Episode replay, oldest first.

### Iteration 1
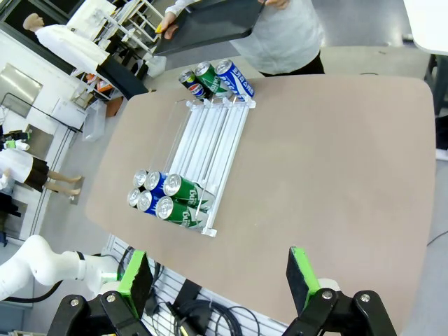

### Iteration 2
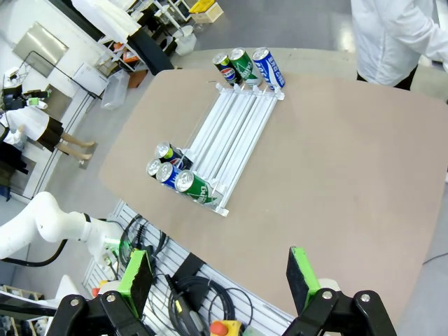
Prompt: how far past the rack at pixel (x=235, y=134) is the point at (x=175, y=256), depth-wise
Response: Close to 12.4 cm.

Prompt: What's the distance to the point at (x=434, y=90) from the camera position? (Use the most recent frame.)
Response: The camera is 122.3 cm from the point at (x=434, y=90).

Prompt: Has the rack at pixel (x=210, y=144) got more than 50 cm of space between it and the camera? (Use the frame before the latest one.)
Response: yes

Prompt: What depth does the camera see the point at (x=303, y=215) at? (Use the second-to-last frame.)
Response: 51.2 cm from the camera.

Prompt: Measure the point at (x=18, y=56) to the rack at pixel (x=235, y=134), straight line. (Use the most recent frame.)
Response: They're about 433.6 cm apart.

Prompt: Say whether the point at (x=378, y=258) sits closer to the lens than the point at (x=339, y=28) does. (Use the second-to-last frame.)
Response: yes

